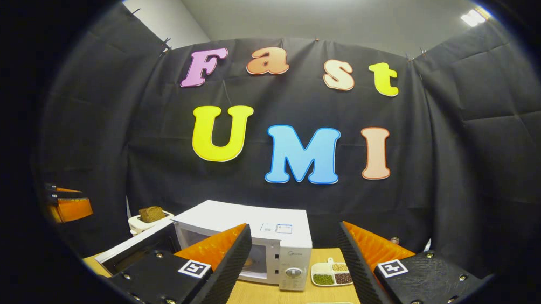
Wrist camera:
[INFO] Euclidean distance the spot at column 320, row 192 to the spot at column 199, row 179 (inches): 23
[INFO] Euclidean distance the spot at column 211, row 183 to the spot at column 285, row 140 (inches): 17
[INFO] Euclidean distance the spot at column 357, row 61 to the spot at column 321, row 178 (inches): 33
[INFO] the spot at column 321, row 61 depth value (inches): 33
[INFO] the spot at column 321, row 178 observed depth (inches): 30
[INFO] distance from camera to the spot at column 211, row 183 (inches): 31
[INFO] the spot at column 320, row 192 camera range (inches): 30
